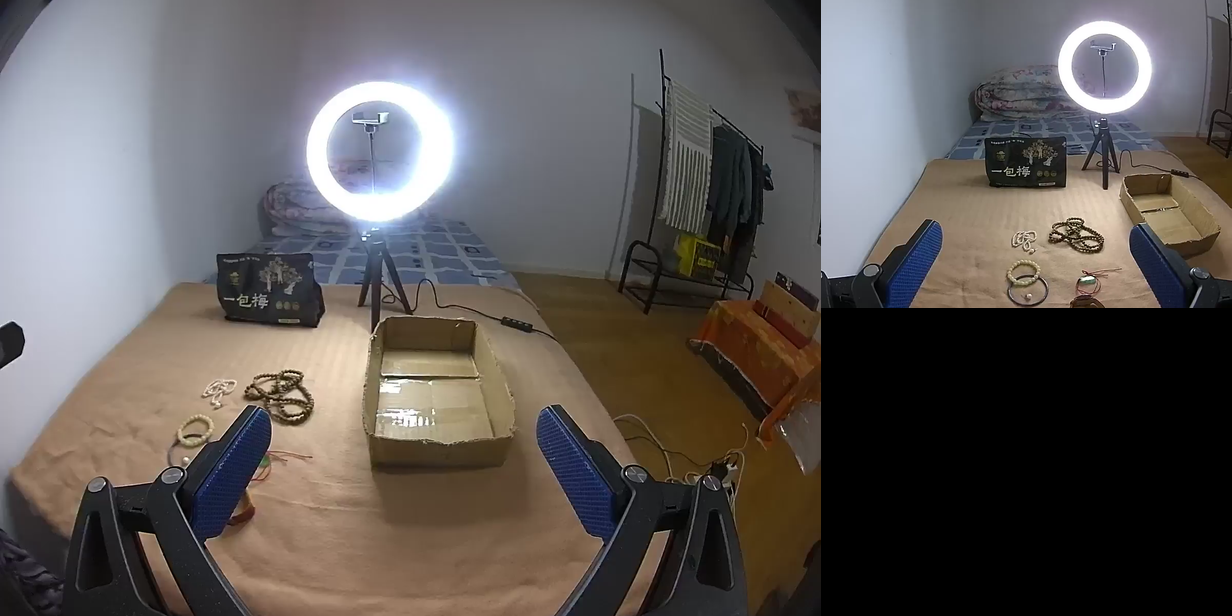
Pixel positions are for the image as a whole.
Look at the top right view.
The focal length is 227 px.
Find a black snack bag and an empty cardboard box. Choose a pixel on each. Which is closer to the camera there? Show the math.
Black snack bag: pixel (1026, 162), depth ≈ 64.7 cm
Empty cardboard box: pixel (1198, 217), depth ≈ 42.3 cm
Compare the depths: 42.3 < 64.7
Answer: empty cardboard box
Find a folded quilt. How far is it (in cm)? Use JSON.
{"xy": [1022, 96], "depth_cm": 134.7}
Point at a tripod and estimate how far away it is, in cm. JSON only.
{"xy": [1105, 143], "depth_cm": 64.5}
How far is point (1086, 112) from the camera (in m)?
1.52
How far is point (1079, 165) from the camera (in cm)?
78.3
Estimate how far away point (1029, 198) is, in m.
0.61
